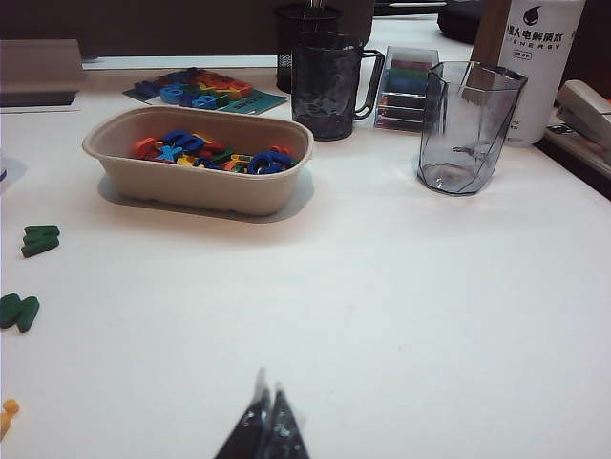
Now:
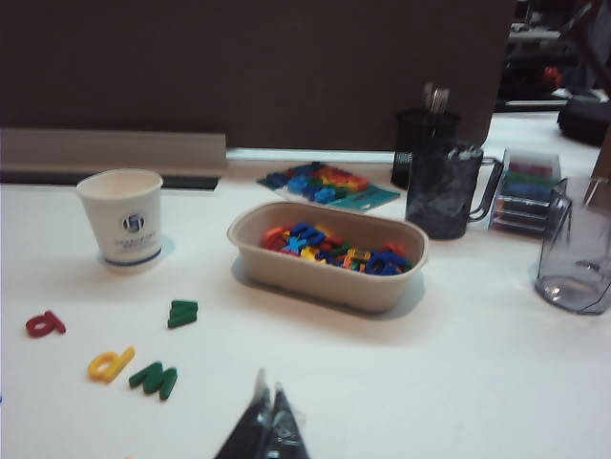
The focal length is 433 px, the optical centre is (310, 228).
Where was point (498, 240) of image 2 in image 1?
[383, 136]
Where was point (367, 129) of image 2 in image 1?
[245, 29]
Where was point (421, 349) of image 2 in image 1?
[312, 244]
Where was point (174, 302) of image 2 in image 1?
[28, 228]
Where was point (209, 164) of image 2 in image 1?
[62, 77]
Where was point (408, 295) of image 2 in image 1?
[297, 196]
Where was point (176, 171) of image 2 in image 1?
[21, 87]
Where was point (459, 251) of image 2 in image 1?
[347, 149]
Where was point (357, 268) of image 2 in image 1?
[240, 170]
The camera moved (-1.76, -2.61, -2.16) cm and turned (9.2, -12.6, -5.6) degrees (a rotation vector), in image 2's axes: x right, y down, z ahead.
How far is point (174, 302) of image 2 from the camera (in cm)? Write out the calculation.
In image 1: (28, 228)
Lens distortion: small
Without the rotation = (28, 228) rotated by (-9.2, 12.6, 5.6) degrees = (145, 274)
Shift in x = 145 - 174 = -29 px
Pixels from centre = 145 - 310 = -165 px
Depth = (focal length · move right - pixels from centre · move ahead) / shift = (433 · (-1.76) - (-165) · (-2.16)) / (-29) = (-762.08 - 356.4) / (-29) = -1118.48 / (-29) = 38.6 cm
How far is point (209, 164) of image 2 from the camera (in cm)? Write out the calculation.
In image 1: (62, 77)
Lens distortion: small
Without the rotation = (62, 77) rotated by (-9.2, 12.6, 5.6) degrees = (194, 145)
Shift in y = 145 - 164 = -19 px
Pixels from centre = 145 - 228 = -83 px
Depth = (focal length · move down - pixels from centre · move ahead) / shift = (433 · (-2.61) - (-83) · (-2.16)) / (-19) = (-1130.13 - 179.28) / (-19) = -1309.41 / (-19) = 68.9 cm
